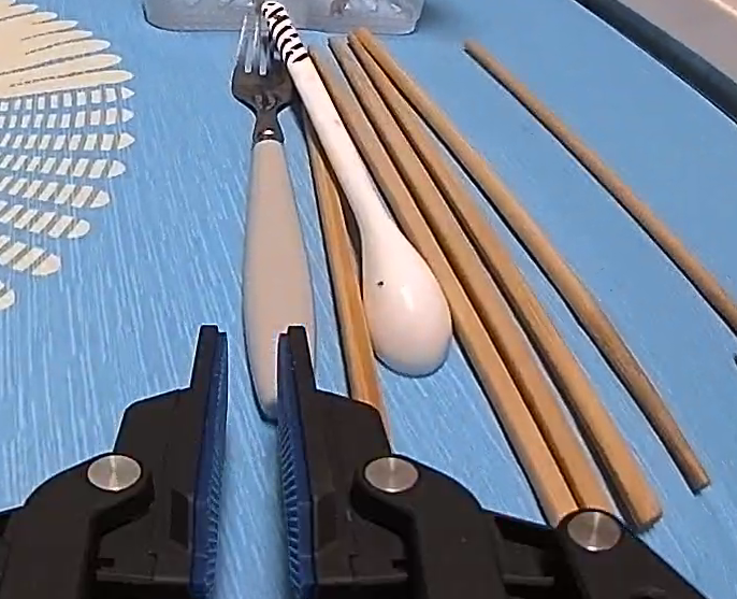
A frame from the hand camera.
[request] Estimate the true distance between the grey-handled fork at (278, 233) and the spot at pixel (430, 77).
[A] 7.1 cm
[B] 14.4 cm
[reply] B
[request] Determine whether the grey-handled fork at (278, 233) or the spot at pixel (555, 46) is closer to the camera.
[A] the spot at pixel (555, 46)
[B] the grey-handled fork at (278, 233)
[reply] B
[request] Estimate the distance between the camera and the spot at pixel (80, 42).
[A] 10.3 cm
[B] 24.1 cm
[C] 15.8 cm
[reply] B
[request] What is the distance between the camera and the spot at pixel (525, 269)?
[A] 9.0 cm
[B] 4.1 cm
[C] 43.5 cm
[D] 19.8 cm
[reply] D
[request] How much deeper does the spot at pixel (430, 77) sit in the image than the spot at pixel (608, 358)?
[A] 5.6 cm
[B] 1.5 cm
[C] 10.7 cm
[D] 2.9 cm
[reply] C
